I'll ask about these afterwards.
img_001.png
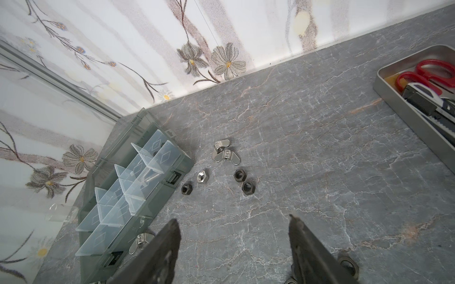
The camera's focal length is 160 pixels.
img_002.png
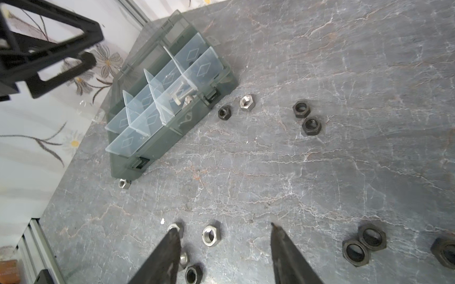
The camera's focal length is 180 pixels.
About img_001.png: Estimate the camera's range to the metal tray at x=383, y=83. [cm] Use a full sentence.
The distance between the lens and the metal tray at x=383, y=83 is 24.4 cm.
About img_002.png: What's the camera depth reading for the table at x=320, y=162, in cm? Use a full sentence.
From the lens, the table at x=320, y=162 is about 22.8 cm away.
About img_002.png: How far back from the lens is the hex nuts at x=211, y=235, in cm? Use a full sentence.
Relative to the camera, the hex nuts at x=211, y=235 sit at a depth of 26.3 cm.
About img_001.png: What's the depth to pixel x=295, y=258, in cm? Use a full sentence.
The camera sees pixel x=295, y=258 at a depth of 8.5 cm.
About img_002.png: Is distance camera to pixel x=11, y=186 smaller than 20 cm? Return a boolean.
False
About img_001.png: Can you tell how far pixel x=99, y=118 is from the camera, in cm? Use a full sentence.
The camera's distance to pixel x=99, y=118 comes out to 69.3 cm.
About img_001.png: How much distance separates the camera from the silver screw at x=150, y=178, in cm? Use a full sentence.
Looking through the camera, the silver screw at x=150, y=178 is about 38.4 cm away.
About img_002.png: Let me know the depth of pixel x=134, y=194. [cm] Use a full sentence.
In camera coordinates, pixel x=134, y=194 has a depth of 36.9 cm.
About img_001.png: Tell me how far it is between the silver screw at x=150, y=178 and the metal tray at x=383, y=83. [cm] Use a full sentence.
The silver screw at x=150, y=178 and the metal tray at x=383, y=83 sit about 47.9 cm from each other.
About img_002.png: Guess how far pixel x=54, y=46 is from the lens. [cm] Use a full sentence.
Looking through the camera, pixel x=54, y=46 is about 14.1 cm away.
